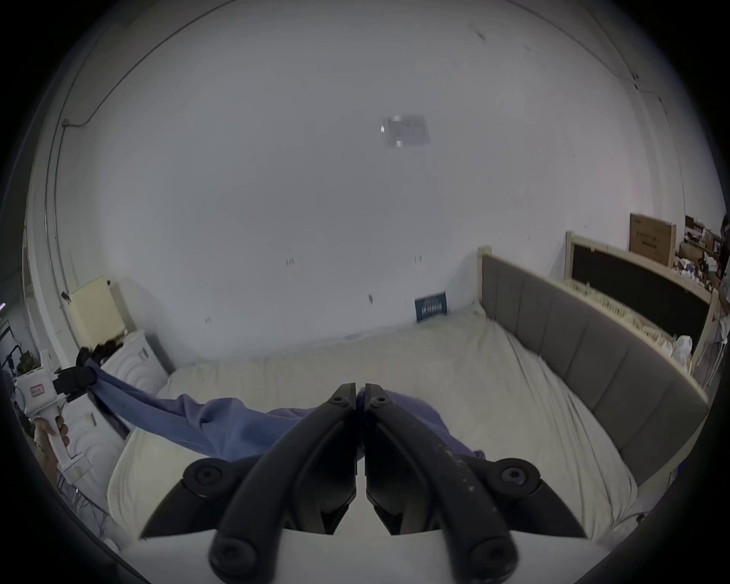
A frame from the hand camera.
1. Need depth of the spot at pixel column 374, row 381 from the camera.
77.4 centimetres
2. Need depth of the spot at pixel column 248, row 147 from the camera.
76.9 centimetres
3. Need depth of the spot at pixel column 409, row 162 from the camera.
86.6 centimetres
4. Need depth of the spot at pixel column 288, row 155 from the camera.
81.1 centimetres
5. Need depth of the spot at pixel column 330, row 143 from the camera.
81.1 centimetres
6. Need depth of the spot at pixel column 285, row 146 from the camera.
79.2 centimetres
